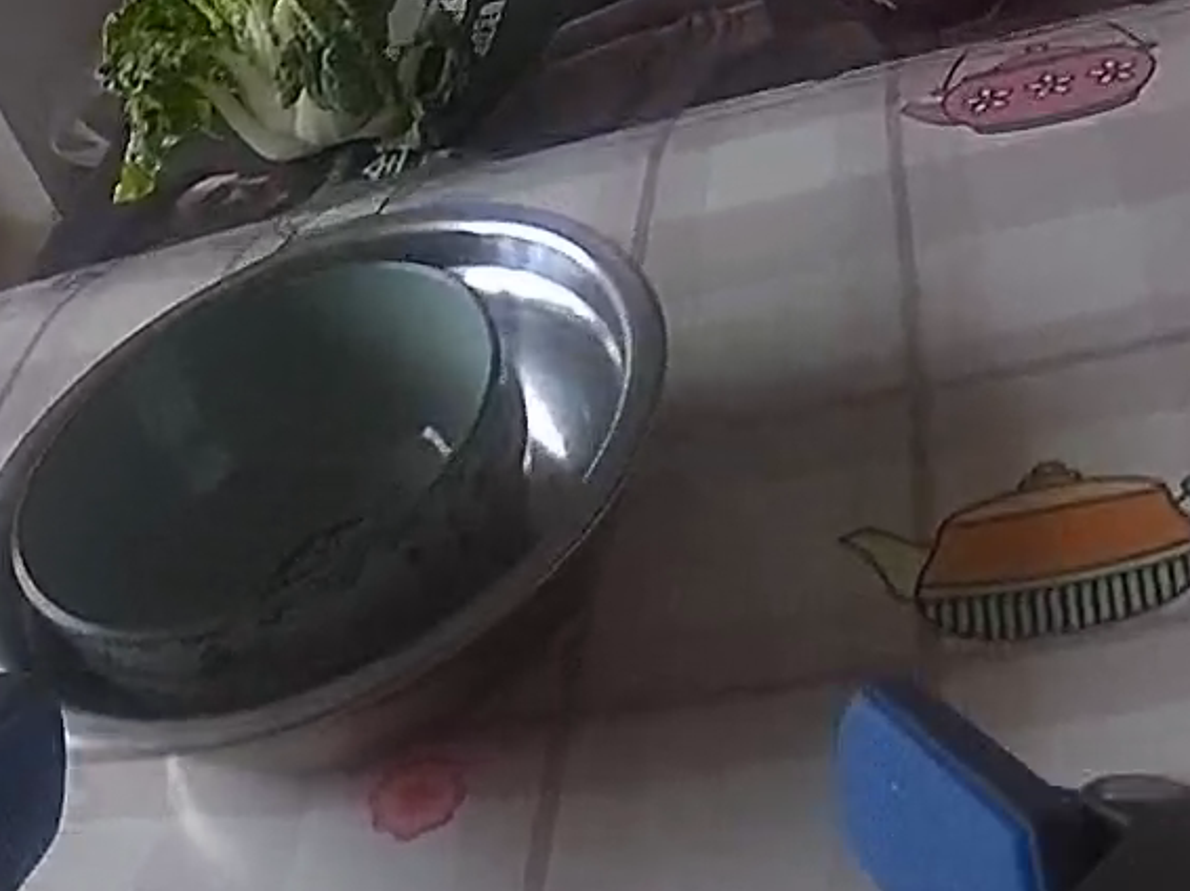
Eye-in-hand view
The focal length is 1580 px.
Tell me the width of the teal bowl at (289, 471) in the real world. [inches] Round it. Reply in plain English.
Just about 4 in.
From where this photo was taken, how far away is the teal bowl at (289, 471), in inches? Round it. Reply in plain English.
About 13 in.
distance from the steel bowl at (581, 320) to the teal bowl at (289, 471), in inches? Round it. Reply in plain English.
They're about 3 in apart.
